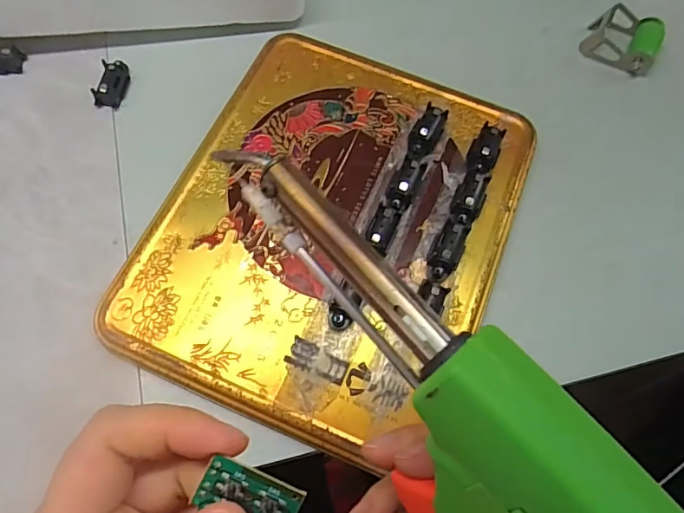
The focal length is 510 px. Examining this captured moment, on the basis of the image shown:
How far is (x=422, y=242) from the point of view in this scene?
0.968 feet

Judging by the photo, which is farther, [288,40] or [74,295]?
[288,40]

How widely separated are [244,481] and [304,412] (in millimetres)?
114

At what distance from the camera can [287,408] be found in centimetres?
25.8

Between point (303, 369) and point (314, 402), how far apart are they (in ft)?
0.057

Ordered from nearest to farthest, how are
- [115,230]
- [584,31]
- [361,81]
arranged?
[115,230]
[361,81]
[584,31]

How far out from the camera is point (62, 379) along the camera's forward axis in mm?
271

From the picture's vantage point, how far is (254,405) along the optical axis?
0.259 m

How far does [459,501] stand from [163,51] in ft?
1.124

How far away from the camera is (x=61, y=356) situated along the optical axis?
0.905 feet

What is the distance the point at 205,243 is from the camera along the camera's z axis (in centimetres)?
28.9

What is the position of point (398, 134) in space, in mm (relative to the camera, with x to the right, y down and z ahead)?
(36, -77, 321)

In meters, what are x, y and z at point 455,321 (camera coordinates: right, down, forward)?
(0.062, 0.036, 0.280)

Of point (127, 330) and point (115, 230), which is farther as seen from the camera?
point (115, 230)

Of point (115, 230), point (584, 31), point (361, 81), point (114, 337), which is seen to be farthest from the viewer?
point (584, 31)

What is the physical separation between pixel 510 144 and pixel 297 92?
140 millimetres

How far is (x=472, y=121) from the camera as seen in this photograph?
329 mm

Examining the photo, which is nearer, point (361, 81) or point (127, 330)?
point (127, 330)

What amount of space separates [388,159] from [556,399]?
210mm

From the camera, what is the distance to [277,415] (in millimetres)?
257

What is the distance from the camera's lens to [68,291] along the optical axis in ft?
0.944

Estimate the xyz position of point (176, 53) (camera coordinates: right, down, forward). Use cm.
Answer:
(-11.8, -14.5, 36.1)

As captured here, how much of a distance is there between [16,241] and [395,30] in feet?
1.040
